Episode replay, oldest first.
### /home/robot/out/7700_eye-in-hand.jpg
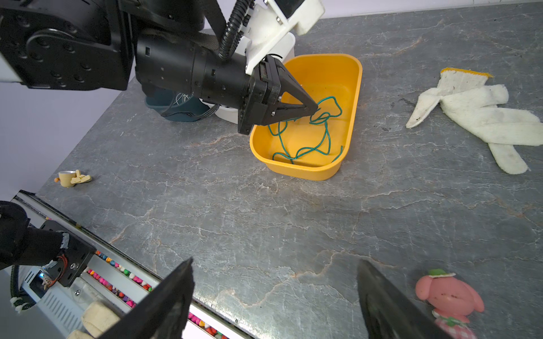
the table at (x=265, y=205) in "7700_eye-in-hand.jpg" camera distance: 338 millimeters.
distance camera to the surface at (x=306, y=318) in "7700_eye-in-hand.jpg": 252 millimeters.
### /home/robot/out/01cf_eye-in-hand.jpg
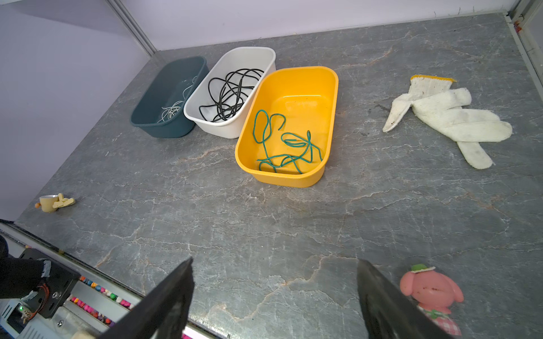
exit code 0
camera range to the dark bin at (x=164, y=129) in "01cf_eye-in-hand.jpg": 458 millimeters.
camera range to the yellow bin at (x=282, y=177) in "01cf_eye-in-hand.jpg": 289 millimeters.
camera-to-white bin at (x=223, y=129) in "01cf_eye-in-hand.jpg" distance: 404 millimeters.
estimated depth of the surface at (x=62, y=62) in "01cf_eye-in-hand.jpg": 610 millimeters.
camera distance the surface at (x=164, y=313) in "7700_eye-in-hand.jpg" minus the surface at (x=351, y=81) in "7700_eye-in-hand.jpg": -307 millimeters.
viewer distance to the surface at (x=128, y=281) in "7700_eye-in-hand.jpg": 344 millimeters.
